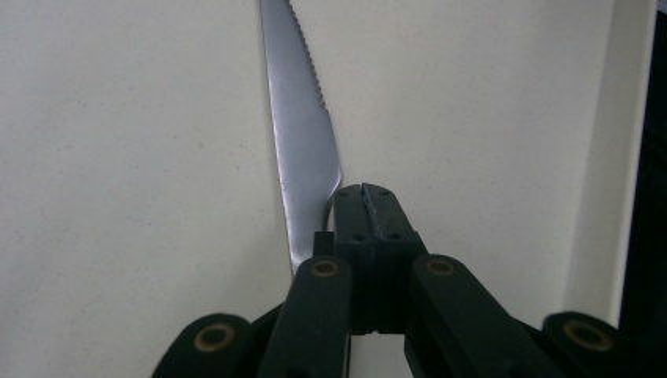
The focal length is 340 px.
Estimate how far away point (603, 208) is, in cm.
12.4
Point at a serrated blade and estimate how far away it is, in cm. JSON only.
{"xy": [304, 134], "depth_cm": 12.4}
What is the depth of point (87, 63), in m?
0.119
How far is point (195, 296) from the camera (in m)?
0.106
